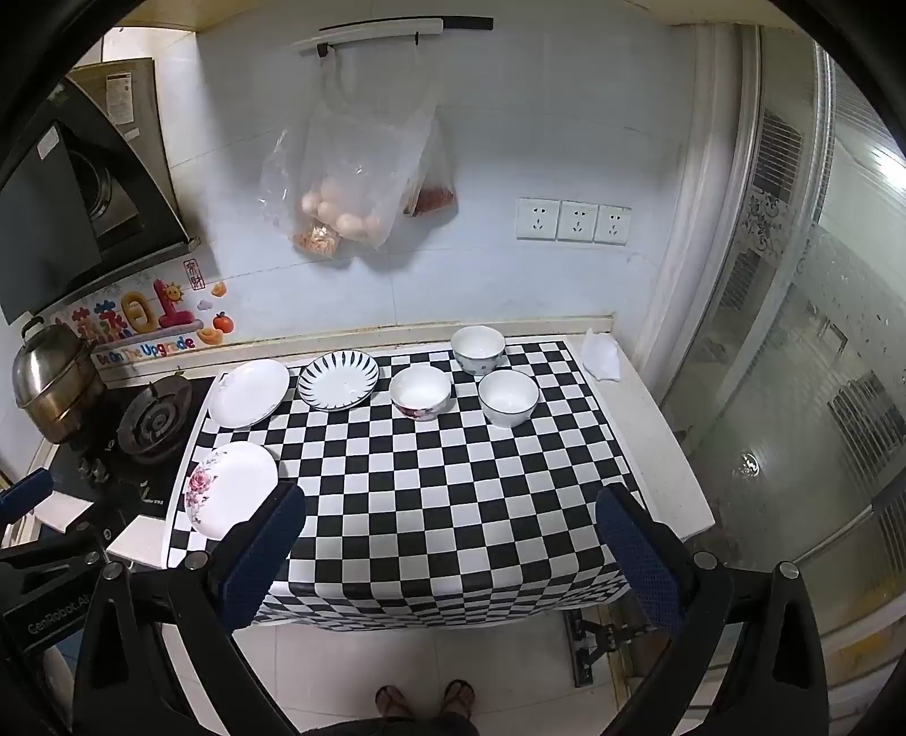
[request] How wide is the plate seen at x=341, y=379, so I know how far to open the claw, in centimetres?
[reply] My estimate is 17.5 cm.
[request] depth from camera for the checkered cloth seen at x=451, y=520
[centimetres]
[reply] Somewhere near 49.9 cm.
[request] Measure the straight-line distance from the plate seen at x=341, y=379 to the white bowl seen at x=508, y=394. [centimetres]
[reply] I get 35.0 cm.
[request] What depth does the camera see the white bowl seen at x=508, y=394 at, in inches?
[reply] It's about 24.8 in away.
